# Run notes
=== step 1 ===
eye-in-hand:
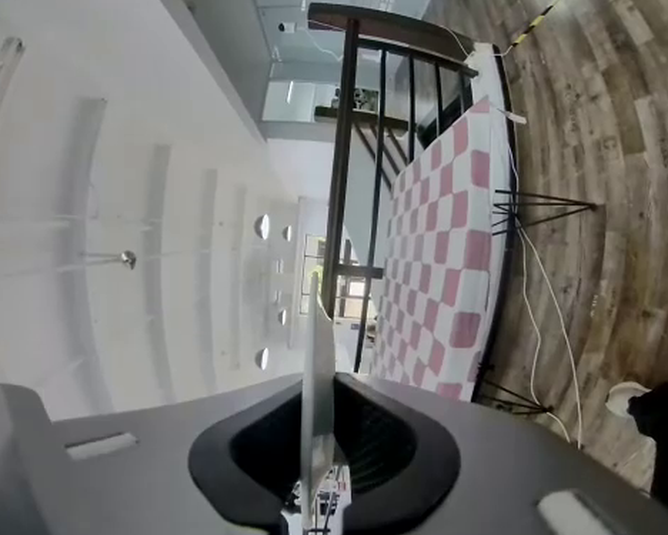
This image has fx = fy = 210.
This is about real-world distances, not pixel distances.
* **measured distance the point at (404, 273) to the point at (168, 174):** 3.84 m
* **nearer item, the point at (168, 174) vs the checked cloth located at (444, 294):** The checked cloth located at (444, 294)
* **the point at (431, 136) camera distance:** 2.23 m
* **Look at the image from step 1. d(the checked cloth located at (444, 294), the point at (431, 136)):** 2.55 m
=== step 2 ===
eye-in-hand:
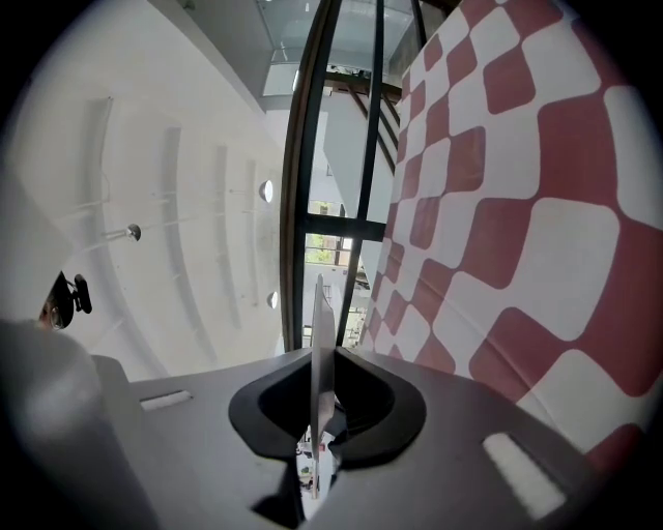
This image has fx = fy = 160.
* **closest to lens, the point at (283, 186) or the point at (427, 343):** The point at (427, 343)
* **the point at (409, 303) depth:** 0.25 m
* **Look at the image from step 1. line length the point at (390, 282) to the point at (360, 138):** 2.26 m
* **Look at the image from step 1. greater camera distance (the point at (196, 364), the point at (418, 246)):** The point at (196, 364)
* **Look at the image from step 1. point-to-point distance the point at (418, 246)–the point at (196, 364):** 5.08 m
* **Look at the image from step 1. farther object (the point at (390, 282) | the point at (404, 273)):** The point at (390, 282)
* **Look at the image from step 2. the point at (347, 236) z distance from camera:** 0.46 m
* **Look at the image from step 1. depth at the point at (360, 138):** 2.43 m
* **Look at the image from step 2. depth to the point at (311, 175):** 0.40 m
